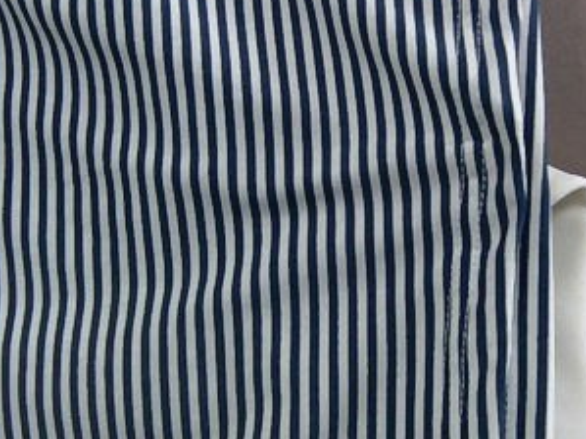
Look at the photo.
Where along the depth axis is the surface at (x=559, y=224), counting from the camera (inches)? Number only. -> 11.0
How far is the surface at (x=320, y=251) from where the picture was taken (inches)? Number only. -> 11.5
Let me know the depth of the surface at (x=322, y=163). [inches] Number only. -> 11.5
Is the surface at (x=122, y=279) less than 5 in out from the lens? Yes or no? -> No
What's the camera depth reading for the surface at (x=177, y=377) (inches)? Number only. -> 11.6
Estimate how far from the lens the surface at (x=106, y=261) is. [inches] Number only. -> 11.9
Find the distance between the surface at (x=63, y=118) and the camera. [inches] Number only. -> 12.2
